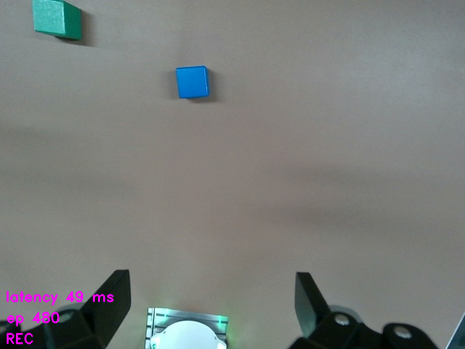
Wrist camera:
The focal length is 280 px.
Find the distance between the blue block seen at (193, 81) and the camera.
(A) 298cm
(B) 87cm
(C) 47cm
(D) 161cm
C
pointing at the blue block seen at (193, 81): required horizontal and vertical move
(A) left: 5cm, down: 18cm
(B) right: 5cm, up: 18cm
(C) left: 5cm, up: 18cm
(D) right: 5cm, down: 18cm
C
